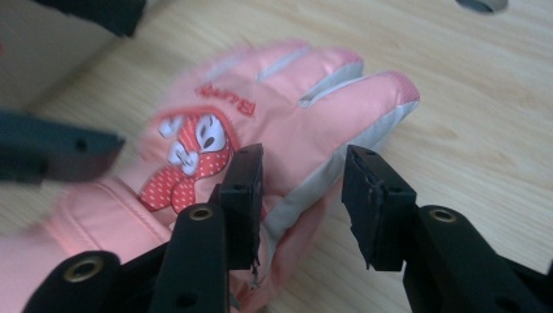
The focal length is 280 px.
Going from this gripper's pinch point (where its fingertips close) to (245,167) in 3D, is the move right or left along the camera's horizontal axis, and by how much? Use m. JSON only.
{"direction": "left", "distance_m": 0.018}

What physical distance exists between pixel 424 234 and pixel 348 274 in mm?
111

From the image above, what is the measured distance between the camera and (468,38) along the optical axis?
0.24 metres

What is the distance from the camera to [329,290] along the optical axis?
158 millimetres

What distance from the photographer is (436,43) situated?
243 mm

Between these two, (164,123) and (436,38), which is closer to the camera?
(164,123)

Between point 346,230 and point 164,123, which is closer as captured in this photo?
point 164,123

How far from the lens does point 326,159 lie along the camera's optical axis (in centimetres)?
10.4

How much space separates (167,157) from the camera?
0.10 m

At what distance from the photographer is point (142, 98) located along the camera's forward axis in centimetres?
22.0

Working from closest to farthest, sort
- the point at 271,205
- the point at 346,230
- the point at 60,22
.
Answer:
the point at 271,205 → the point at 346,230 → the point at 60,22

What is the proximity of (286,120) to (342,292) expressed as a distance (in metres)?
0.11

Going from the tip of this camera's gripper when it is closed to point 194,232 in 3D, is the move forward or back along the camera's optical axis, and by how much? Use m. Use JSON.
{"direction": "back", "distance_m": 0.051}

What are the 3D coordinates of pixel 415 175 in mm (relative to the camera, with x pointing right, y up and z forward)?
(93, -13, 188)

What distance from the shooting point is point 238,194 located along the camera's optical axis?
0.07 metres

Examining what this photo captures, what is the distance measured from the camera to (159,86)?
0.738 ft

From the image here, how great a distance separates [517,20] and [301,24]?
7.64 inches

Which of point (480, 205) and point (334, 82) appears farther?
point (480, 205)

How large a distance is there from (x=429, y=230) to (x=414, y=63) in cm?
21.0

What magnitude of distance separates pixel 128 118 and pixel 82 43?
0.07m

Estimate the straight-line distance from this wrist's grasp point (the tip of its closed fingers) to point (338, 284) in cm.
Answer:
8.5

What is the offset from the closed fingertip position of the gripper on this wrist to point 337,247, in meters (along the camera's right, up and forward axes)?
(0.028, -0.048, 0.056)

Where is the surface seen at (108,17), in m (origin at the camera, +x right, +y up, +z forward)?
(-0.074, 0.062, 0.125)

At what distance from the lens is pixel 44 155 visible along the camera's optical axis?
0.07 m

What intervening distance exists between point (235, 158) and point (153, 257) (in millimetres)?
39

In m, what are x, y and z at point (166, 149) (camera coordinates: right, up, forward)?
(-0.041, 0.003, 0.106)

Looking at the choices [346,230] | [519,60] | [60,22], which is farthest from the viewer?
[519,60]
